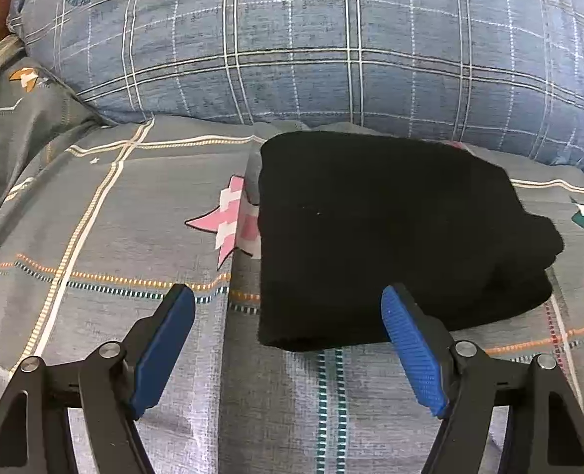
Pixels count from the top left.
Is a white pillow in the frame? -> No
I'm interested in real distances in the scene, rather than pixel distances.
Work out how far pixel (241, 186) is from pixel (196, 401). -> Around 7.1 inches, point to point.
What depth does the camera see the grey plaid bedspread at (105, 229) at? -> Depth: 8.8 inches.
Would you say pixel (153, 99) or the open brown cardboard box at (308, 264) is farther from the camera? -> I don't see an open brown cardboard box.
Could you figure out which of pixel (330, 461) and the big blue plaid pillow at (328, 6) is farther away? -> The big blue plaid pillow at (328, 6), I'd say.
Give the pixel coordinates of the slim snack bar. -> I can't tell, because I don't see any slim snack bar.
